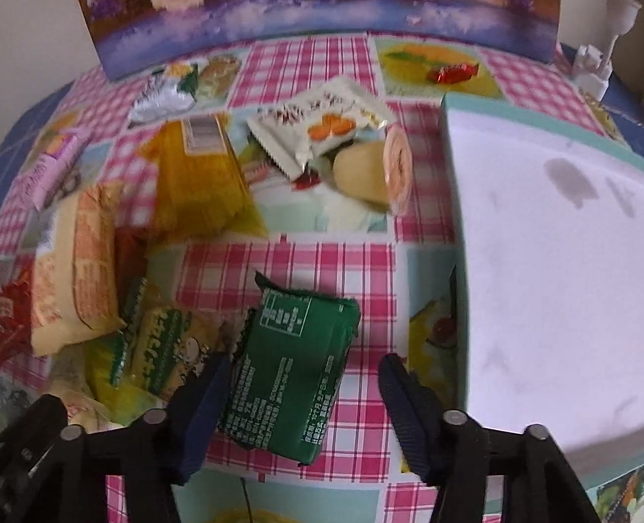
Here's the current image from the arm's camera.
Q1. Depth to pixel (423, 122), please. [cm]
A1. 19.7 cm

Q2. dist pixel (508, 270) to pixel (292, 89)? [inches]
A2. 8.3 in

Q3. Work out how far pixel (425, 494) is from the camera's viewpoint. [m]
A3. 0.109 m

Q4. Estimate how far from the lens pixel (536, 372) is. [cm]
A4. 12.4 cm

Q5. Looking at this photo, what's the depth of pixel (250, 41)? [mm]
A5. 276 mm

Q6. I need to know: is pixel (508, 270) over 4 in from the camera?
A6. yes

